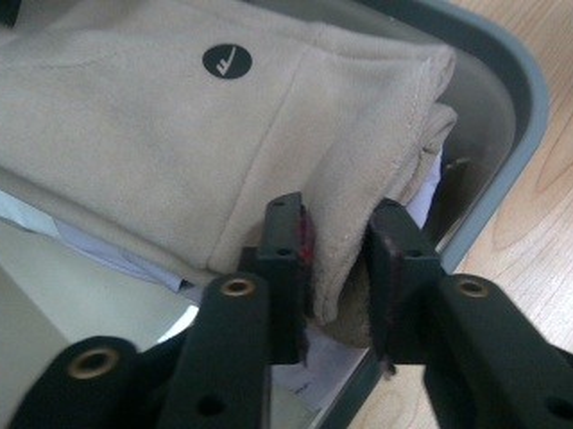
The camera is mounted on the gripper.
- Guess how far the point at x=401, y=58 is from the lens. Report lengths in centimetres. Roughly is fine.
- Its depth is about 12 cm.
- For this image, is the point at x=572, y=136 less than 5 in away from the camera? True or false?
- false
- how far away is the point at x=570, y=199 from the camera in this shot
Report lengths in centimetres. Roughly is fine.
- Roughly 18 cm.
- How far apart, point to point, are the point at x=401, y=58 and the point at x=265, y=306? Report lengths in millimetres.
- Roughly 90 mm.
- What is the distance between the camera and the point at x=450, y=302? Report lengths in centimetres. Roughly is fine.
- 7 cm, roughly.
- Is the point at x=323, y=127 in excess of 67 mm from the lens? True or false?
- true
